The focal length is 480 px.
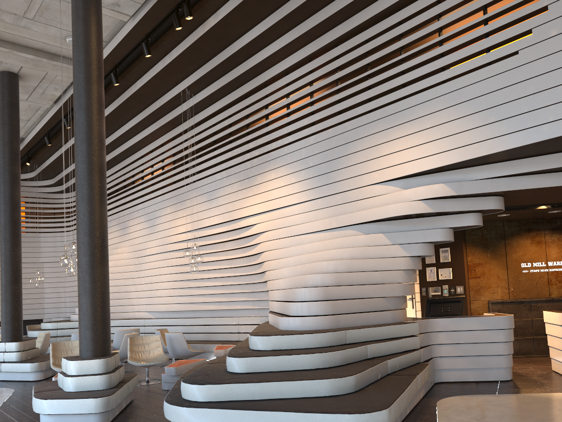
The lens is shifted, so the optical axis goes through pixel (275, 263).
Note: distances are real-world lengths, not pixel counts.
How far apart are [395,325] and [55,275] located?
1436 centimetres

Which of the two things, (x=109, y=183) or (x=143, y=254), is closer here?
(x=143, y=254)

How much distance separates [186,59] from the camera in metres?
8.95

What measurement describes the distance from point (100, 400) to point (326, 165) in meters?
4.73

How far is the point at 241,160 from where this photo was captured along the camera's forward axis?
9.39 m

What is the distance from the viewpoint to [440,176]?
21.0ft

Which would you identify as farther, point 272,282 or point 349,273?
point 272,282

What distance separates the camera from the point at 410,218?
6860 millimetres

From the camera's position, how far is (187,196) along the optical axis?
10941 mm

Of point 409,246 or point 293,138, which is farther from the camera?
point 293,138

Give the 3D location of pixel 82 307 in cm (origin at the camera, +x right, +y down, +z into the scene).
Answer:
(-235, 54, 590)

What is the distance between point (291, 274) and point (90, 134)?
3558 mm

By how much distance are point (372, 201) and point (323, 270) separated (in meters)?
1.24

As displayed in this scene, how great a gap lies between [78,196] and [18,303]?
4.49m

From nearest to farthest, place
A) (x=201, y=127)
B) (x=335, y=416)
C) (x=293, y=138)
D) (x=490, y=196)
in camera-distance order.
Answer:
(x=335, y=416) → (x=490, y=196) → (x=293, y=138) → (x=201, y=127)

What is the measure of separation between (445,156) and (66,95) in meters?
8.66

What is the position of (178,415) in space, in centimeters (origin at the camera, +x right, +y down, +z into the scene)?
(-91, 143, 455)

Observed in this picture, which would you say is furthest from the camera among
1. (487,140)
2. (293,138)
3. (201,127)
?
(201,127)

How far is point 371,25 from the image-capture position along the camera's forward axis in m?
7.10

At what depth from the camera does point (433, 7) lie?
6.27 metres

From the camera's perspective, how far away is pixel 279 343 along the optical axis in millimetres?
5464

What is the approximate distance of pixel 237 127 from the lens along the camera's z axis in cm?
960

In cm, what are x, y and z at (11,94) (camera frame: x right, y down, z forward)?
(-521, -334, 956)
